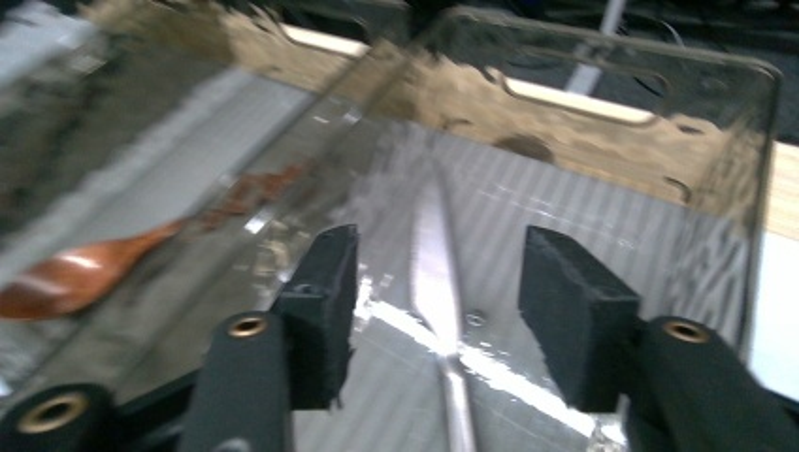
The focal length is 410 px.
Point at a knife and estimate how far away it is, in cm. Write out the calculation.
Location: (434, 274)
Endpoints: (416, 308), (459, 304)
Size in pixels = sqrt((459 - 416)^2 + (308 - 304)^2) = 43 px
Physical size: about 2.1 cm
Distance = focal length * physical size / size in pixels = 410 * 2.1 / 43 = 20.0 cm
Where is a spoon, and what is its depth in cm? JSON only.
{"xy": [63, 285], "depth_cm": 22.0}
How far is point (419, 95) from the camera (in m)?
0.25
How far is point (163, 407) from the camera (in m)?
0.06
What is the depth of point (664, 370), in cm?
5.8
